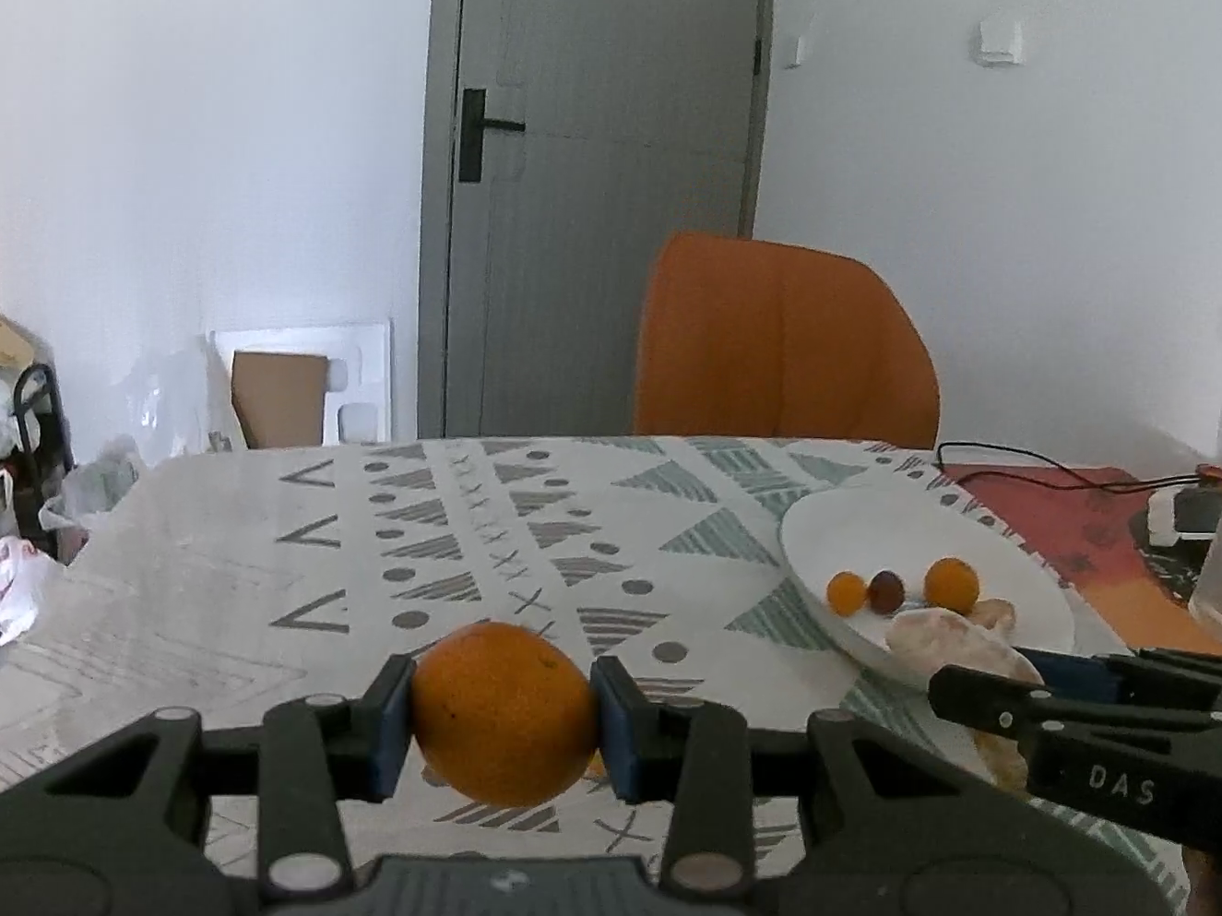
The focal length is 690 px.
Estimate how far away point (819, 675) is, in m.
0.333
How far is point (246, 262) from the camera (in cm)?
155.3
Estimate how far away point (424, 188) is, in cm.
154.1
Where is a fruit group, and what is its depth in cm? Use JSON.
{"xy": [502, 707], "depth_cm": 12.2}
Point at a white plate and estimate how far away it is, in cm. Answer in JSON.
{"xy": [865, 531], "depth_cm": 43.1}
